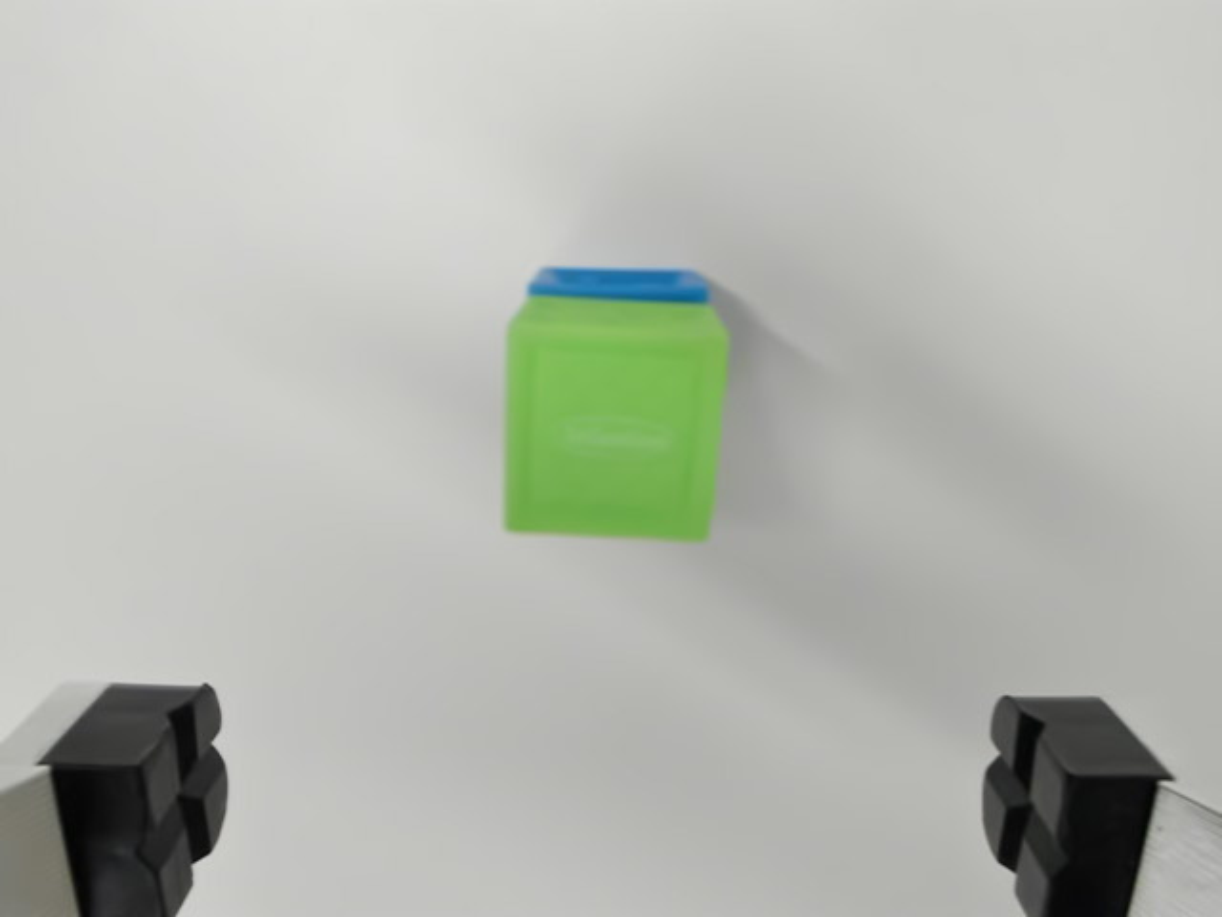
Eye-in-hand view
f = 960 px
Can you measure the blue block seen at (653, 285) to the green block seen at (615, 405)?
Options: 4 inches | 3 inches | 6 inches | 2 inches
3 inches

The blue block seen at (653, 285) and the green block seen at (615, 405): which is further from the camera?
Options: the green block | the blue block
the blue block

